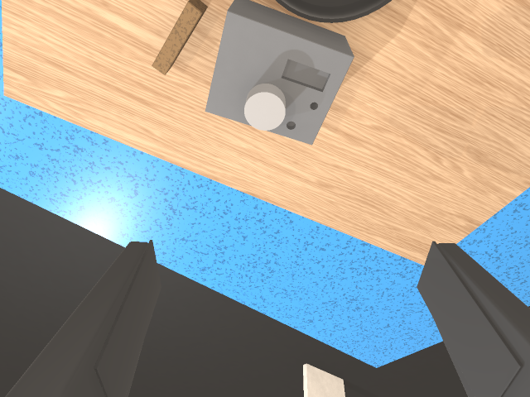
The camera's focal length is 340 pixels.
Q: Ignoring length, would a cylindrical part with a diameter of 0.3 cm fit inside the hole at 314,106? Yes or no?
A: yes
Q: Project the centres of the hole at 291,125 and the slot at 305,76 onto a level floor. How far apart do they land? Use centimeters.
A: 4.6 cm
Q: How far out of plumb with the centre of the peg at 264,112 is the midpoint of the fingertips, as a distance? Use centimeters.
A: 5.2 cm
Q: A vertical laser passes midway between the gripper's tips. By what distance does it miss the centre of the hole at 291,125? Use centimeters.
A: 7.0 cm
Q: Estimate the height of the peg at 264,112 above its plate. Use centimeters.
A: 1.8 cm
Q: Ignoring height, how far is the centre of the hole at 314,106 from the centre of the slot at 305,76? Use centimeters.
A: 2.7 cm
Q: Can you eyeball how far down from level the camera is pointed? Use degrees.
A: 50°
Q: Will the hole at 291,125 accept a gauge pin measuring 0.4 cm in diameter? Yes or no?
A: yes
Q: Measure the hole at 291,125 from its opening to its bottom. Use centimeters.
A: 0.6 cm
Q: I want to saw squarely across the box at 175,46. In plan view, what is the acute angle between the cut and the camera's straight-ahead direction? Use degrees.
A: 52°
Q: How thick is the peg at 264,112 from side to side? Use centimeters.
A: 3.4 cm
